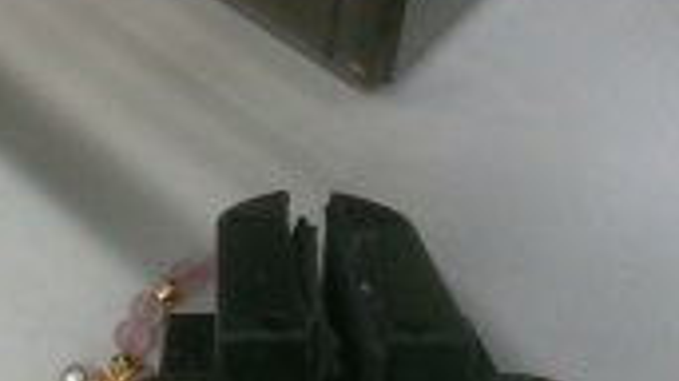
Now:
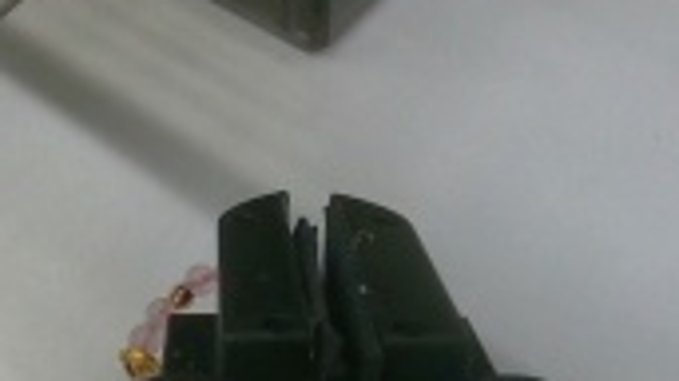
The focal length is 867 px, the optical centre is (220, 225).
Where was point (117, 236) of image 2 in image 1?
[74, 353]
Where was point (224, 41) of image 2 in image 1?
[244, 65]
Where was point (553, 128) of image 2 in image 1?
out of view
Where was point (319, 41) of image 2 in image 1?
[379, 75]
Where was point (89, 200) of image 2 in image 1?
[38, 294]
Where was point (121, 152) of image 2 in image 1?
[89, 223]
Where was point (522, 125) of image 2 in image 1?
[664, 215]
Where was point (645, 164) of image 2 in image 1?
out of view
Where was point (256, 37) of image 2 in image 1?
[288, 62]
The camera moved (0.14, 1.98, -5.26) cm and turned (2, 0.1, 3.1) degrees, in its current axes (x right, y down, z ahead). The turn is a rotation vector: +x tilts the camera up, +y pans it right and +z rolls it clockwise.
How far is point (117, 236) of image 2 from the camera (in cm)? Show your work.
Same point in image 1: (74, 353)
Lens distortion: small
Without the rotation = (74, 353) rotated by (-2, -0.1, -3.1) degrees = (80, 392)
Disparity in y = 392 − 236 = 156 px
Pixels from centre = 392 − 225 = 167 px
Depth = (focal length × move down − pixels from centre × move ahead) / disparity = (867 × 1.98 − 167 × (-5.26)) / 156 = (1716.66 − (-878.42)) / 156 = 2595.08 / 156 = 16.6 cm
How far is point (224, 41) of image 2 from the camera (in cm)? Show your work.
Same point in image 1: (244, 65)
Lens distortion: small
Without the rotation = (244, 65) rotated by (-2, -0.1, -3.1) degrees = (235, 95)
Disparity in y = 95 − 41 = 54 px
Pixels from centre = 95 − 225 = -130 px
Depth = (focal length × move down − pixels from centre × move ahead) / disparity = (867 × 1.98 − (-130) × (-5.26)) / 54 = (1716.66 − 683.8) / 54 = 1032.86 / 54 = 19.1 cm
